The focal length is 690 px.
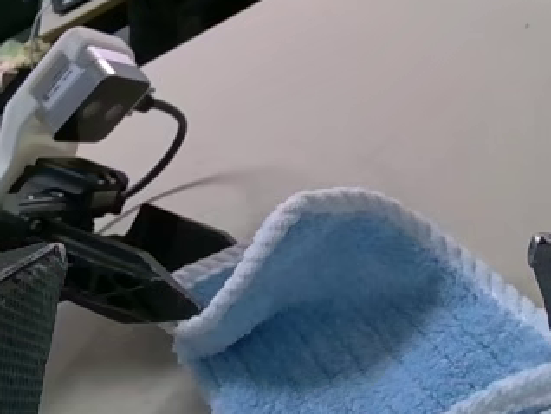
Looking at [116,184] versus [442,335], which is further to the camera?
[116,184]

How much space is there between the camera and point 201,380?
25.4 centimetres

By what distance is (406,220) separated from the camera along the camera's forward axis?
25.0 cm

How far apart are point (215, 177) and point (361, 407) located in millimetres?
208

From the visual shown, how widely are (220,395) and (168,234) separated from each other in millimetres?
102

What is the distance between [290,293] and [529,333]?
0.08 metres

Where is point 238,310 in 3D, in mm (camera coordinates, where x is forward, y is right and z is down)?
(248, -14, 38)

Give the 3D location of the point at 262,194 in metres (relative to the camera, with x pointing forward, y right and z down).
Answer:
(0.365, -0.007, -0.006)

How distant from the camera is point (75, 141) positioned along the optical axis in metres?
0.30

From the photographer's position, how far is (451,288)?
0.774 feet

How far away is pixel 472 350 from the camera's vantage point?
0.702ft

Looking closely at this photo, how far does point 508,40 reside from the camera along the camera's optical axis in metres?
0.38

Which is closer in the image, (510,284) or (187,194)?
(510,284)

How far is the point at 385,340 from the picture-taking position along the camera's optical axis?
9.13 inches

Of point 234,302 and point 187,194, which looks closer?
point 234,302

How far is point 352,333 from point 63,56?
161mm

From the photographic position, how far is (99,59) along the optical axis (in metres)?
0.28

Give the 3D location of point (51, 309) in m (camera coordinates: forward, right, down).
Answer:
(0.096, -0.032, 0.015)

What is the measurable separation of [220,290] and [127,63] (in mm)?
114

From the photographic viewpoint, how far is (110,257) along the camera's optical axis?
10.15 inches

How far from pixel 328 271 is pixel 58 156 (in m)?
0.13
